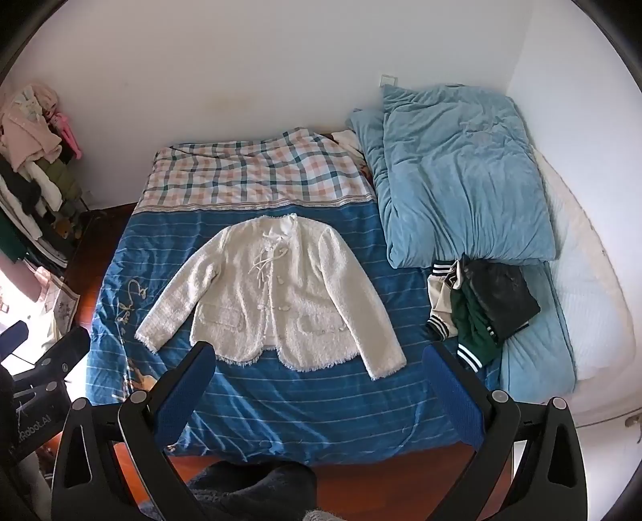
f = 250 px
Q1. From the camera's point of view, is point [291, 289] more than 180 centimetres away? Yes or no?
A1. No.

Q2. Find the depth of point [343, 69]. Measure in centimetres. No need to be exact. Write numbers in words.
A2. Eighty-seven centimetres.

Q3. Say the depth of point [179, 152]. Measure in centimetres. No need to be exact. Write numbers in words.
A3. One hundred six centimetres.

Q4. Which is closer: point [354, 384], point [336, 171]?
A4. Point [354, 384].

Q5. how far between point [291, 289] and point [179, 152]
Measure in centimetres. No need to be exact. Write numbers in words.
A5. One hundred two centimetres.

Q6. State how much farther from the camera point [297, 152] is than point [499, 369]. Measure in centimetres. No need to be exact. Write numbers in words.
A6. Forty-two centimetres.

